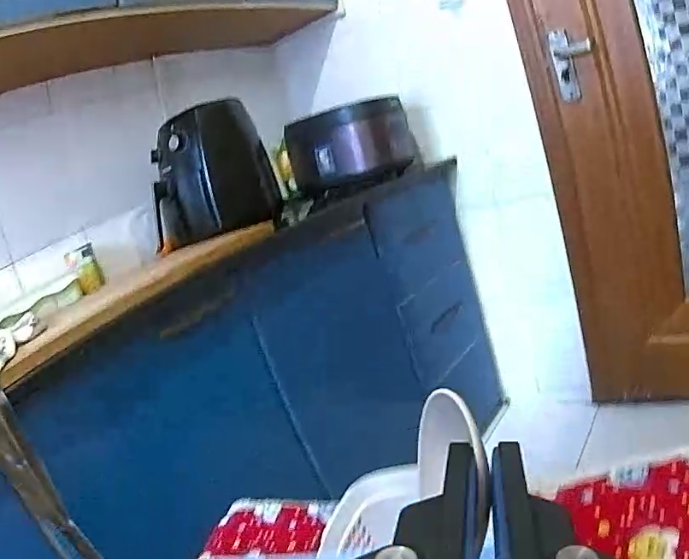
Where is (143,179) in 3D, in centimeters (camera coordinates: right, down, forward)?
(-52.9, -25.7, 127.2)

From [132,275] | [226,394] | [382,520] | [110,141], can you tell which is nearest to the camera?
[382,520]

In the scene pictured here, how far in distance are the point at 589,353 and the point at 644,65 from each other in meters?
0.797

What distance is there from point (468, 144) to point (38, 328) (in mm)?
1121

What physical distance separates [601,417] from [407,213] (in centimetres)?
79.9

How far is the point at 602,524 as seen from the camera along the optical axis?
0.342m

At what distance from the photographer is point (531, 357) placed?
1488 millimetres

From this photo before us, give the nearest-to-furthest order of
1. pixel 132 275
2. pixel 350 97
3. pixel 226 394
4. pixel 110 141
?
1. pixel 226 394
2. pixel 132 275
3. pixel 110 141
4. pixel 350 97

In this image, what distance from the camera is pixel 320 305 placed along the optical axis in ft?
3.315

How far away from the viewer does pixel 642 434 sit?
3.884 ft

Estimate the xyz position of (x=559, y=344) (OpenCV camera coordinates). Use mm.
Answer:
(617, 185, 1417)

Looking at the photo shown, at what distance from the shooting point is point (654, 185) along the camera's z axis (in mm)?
1076

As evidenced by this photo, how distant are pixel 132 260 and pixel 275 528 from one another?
2.968ft

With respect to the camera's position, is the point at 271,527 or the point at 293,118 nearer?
the point at 271,527

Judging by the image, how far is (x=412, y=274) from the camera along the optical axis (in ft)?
4.095

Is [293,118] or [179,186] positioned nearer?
[179,186]

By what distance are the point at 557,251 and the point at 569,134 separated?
329 mm

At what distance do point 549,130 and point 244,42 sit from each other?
3.087 feet

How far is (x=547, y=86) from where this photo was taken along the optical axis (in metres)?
1.149

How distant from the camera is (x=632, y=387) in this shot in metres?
1.287

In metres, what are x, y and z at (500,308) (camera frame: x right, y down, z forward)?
(0.456, 0.085, 1.489)

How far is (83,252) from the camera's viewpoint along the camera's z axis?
3.539 ft

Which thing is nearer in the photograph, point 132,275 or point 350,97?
point 132,275
